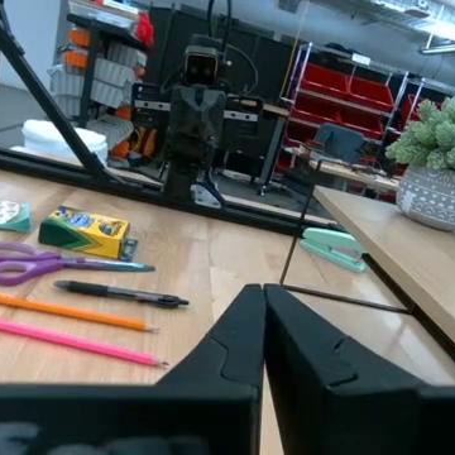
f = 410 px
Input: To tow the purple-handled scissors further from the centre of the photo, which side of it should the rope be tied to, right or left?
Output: left
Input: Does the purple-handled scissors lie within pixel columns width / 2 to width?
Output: no
